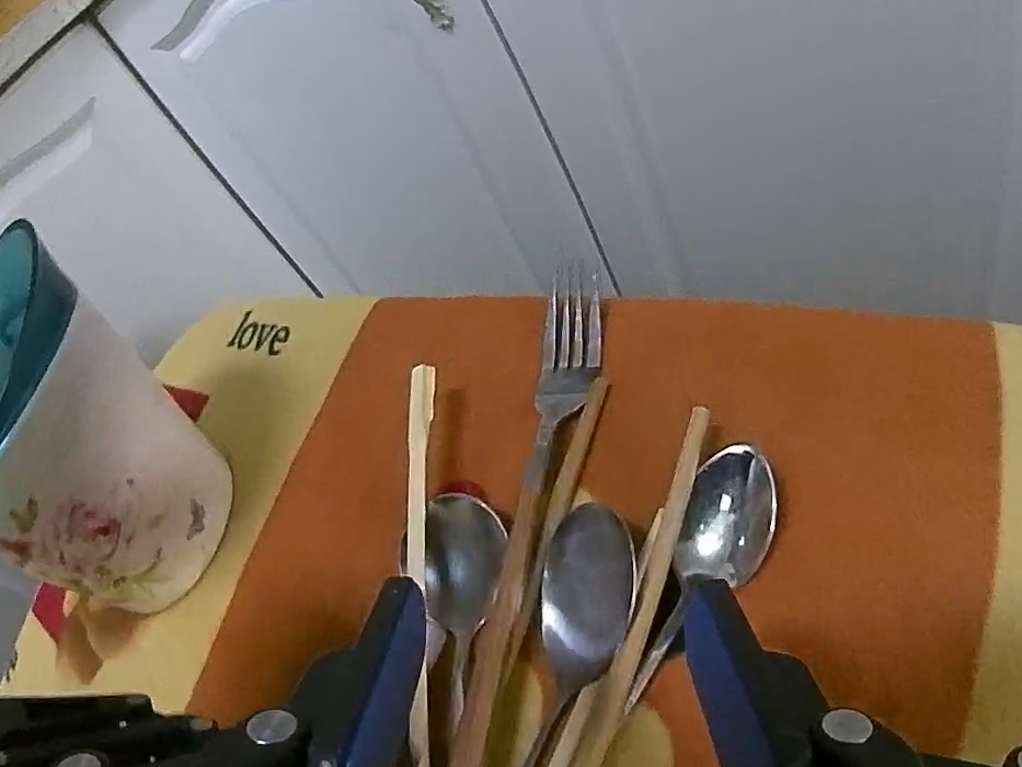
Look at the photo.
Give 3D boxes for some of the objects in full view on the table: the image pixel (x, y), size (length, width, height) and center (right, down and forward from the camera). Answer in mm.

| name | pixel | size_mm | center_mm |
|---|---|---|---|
| metal spoon | [727, 531] | [76, 24, 18] | [53, 53, 170] |

